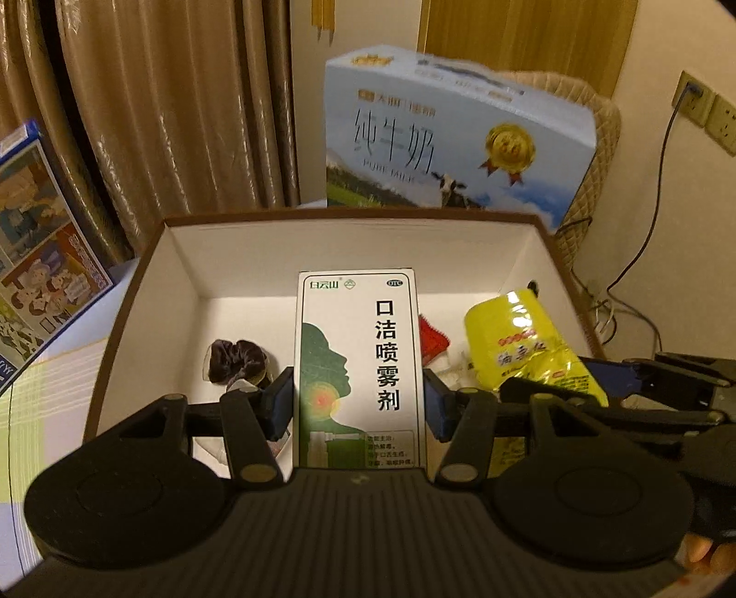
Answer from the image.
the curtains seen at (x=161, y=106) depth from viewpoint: 908 millimeters
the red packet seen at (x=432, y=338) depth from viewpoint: 300 millimeters
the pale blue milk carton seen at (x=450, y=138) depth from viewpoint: 292 millimeters
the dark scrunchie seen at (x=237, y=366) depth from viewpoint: 275 millimeters
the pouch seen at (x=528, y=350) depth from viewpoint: 157 millimeters
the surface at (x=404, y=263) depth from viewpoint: 324 millimeters
